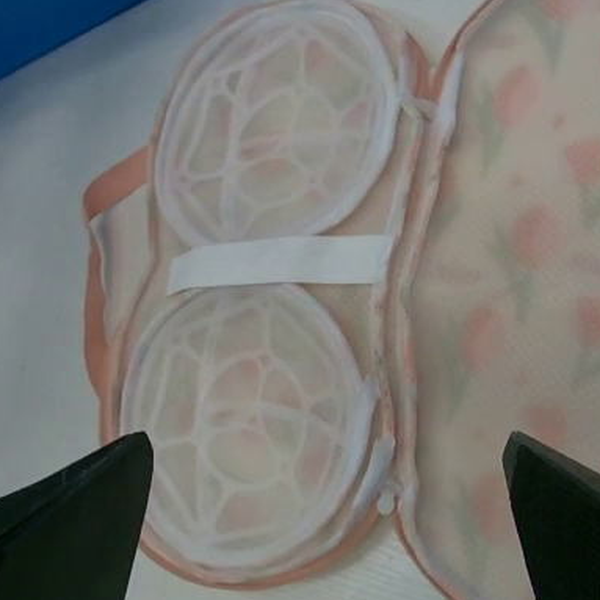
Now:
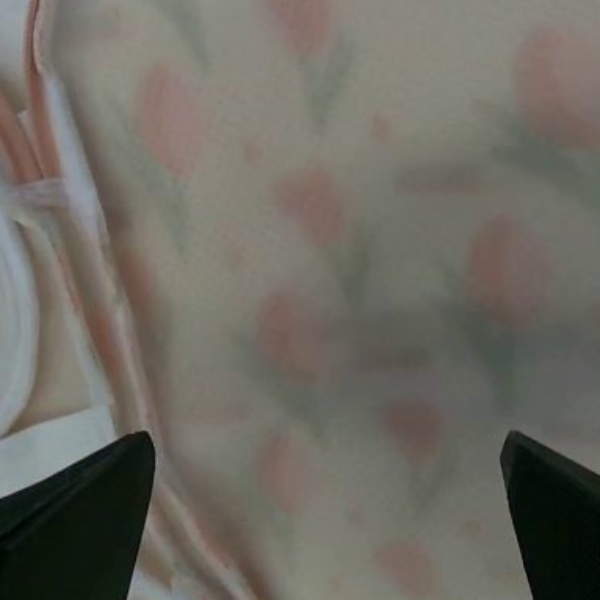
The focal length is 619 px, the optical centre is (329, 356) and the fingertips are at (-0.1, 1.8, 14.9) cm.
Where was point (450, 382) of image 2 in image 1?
out of view
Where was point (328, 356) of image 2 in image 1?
[554, 255]
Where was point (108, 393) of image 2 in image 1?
[399, 228]
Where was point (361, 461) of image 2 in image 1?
[545, 335]
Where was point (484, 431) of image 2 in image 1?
out of view
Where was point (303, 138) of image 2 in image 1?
[597, 121]
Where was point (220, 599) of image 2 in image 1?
[393, 402]
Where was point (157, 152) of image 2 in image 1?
[499, 111]
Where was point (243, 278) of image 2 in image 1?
[518, 194]
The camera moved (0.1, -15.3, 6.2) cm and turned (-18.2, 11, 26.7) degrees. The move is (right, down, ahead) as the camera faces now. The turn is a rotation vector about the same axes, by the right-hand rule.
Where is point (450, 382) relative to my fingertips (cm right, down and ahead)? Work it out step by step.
Match in image 1: out of view, so can't triangulate
Estimated depth: about 17.8 cm
Right of the camera = (x - centre x) * depth / focal length = (450 - 329) * 17.8 / 619 = 3.5 cm
Down from the camera = (y - centre y) * depth / focal length = (382 - 356) * 17.8 / 619 = 0.7 cm
From the fingertips = (right, down, depth) - fingertips = (3.5, 0.7, 17.8) - (-0.1, 1.8, 14.9) = (3.6, -1.1, 2.9) cm
Would the fingertips close on that exact spot? no
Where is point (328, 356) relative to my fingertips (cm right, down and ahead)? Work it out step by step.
Match in image 1: (554, 255)
Lens distortion: small
Without the rotation = (554, 255) rotated by (18.2, -11, -26.7) degrees = (328, -25)
Shift in y = -25 - 356 = -381 px
Pixels from centre = -25 - 356 = -381 px
Depth = (focal length * move down - pixels from centre * move ahead) / shift = (619 * (-15.3) - (-381) * 6.2) / (-381) = (-9470.7 - (-2362.2)) / (-381) = -7108.5 / (-381) = 18.7 cm
Right of the camera = (x - centre x) * depth / focal length = (328 - 329) * 18.7 / 619 = 0.0 cm
Down from the camera = (y - centre y) * depth / focal length = (356 - 356) * 18.7 / 619 = 0.0 cm
From the fingertips = (right, down, depth) - fingertips = (0.0, 0.0, 18.7) - (-0.1, 1.8, 14.9) = (0.1, -1.8, 3.8) cm
Would the fingertips close on that exact spot? no
